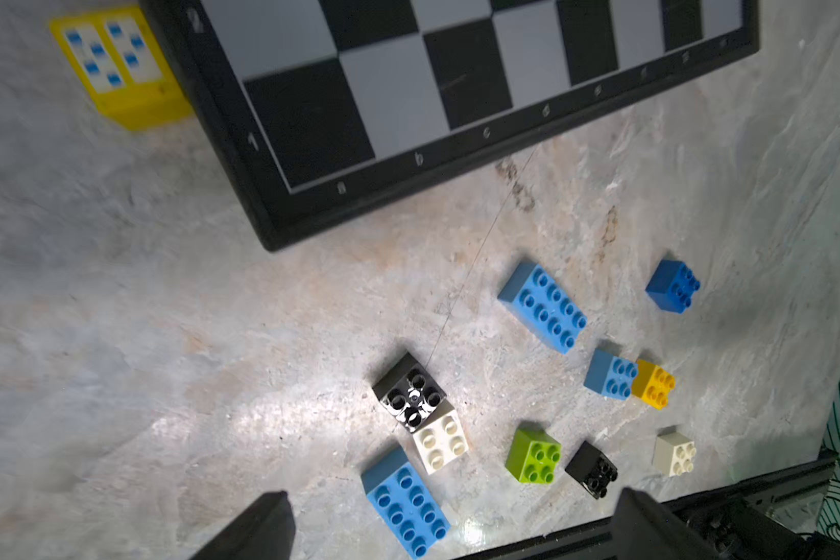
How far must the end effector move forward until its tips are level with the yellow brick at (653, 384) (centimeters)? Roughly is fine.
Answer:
The yellow brick at (653, 384) is 18 cm ahead.
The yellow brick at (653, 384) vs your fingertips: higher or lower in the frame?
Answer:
The yellow brick at (653, 384) is higher in the frame.
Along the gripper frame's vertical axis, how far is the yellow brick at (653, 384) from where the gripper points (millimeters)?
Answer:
Move 101 mm down.
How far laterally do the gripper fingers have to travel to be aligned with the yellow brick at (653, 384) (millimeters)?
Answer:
My estimate is 177 mm right.
